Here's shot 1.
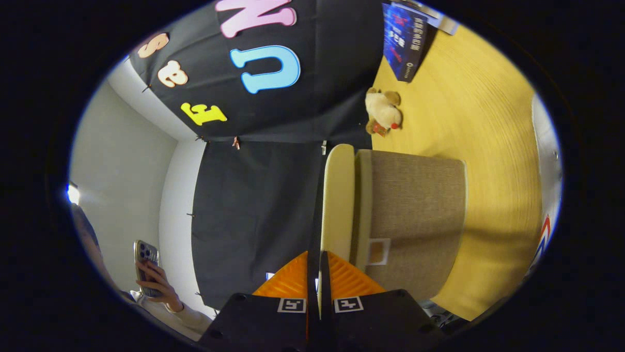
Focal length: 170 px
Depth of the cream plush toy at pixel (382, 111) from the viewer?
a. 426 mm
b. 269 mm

a

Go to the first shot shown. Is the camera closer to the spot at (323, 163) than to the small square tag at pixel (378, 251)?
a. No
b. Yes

a

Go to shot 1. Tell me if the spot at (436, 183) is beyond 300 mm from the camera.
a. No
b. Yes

a

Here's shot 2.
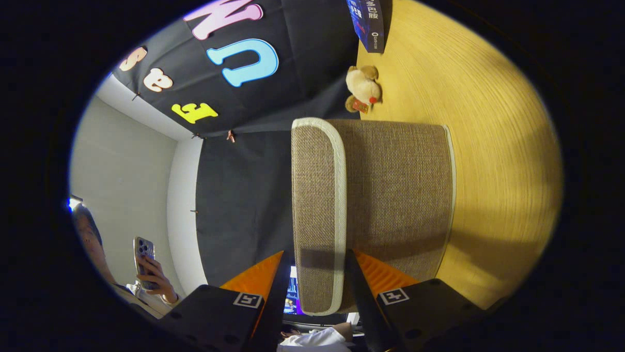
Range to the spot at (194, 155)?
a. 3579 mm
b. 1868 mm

b

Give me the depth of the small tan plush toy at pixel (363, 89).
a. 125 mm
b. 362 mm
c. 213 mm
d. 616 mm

b

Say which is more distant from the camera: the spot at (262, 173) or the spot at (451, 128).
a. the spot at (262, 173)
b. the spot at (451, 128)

a

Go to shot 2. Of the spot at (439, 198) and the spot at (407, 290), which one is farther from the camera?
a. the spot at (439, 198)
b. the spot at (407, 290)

a

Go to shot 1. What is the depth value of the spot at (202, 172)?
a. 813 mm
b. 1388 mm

b

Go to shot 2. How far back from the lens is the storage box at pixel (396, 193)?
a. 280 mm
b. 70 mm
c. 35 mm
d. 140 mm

d

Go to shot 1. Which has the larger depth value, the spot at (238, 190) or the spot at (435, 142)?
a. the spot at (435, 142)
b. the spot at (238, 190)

b

